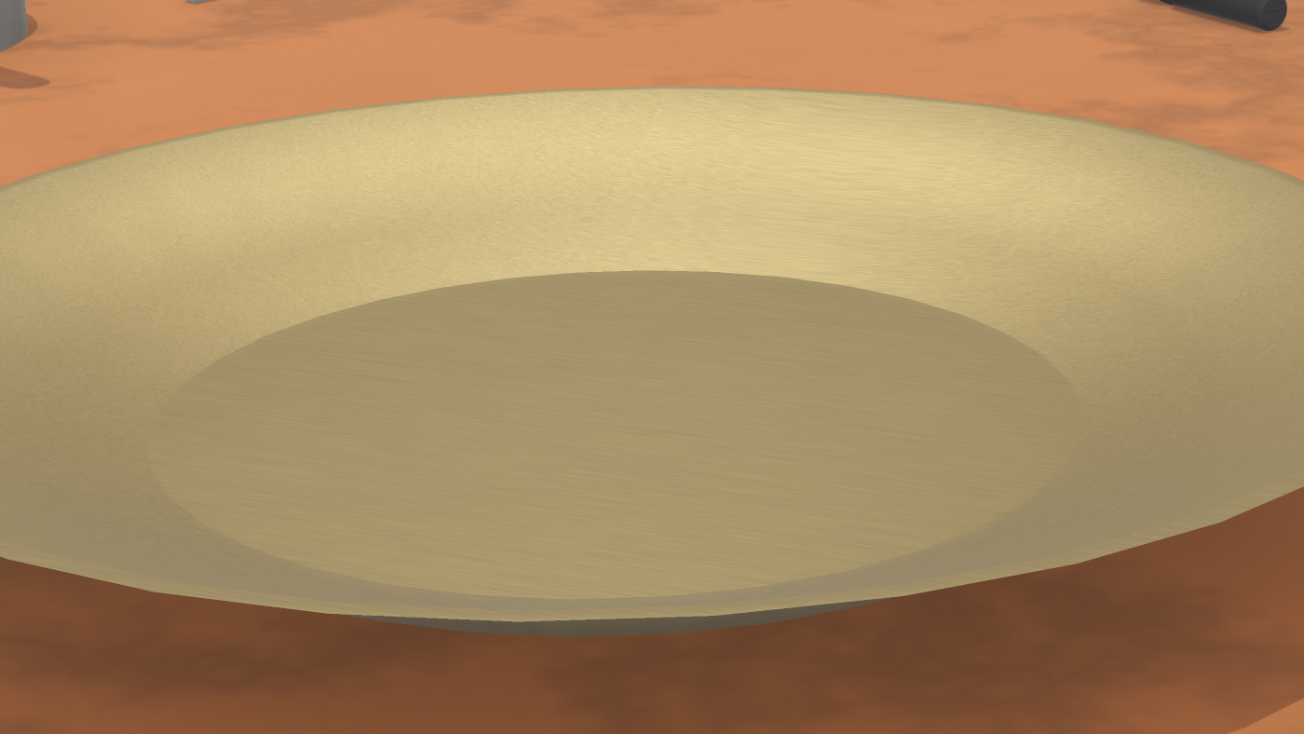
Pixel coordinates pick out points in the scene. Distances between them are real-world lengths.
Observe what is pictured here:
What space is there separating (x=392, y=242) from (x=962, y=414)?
0.408ft

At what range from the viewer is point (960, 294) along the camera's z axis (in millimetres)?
473

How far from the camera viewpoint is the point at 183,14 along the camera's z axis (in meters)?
0.733

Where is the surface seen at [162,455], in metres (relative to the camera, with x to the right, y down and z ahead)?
(-0.073, 0.013, 0.415)

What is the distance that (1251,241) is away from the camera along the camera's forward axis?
0.453 meters

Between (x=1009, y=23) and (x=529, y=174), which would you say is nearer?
(x=529, y=174)

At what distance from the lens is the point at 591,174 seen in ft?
1.701

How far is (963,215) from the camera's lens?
1.620ft

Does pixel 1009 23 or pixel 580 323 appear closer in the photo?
pixel 580 323

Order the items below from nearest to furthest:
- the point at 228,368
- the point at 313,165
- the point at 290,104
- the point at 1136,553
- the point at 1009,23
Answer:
the point at 1136,553, the point at 228,368, the point at 313,165, the point at 290,104, the point at 1009,23

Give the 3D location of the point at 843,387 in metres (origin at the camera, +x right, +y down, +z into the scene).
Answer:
(0.030, 0.003, 0.435)

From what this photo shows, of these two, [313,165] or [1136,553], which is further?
[313,165]

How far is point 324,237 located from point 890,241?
10.1cm

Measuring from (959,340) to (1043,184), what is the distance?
1.99 inches

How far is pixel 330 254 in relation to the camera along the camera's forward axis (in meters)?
0.493

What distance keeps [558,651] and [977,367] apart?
113 millimetres

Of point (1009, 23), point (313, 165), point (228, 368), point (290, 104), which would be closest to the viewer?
point (228, 368)

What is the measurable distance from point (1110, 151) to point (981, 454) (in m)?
0.106

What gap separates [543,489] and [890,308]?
0.317ft

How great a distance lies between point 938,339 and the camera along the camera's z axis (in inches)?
17.96

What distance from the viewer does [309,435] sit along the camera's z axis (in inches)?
16.59

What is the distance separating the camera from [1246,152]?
1.891 feet

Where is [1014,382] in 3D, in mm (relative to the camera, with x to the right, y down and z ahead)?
(57, 2, 436)
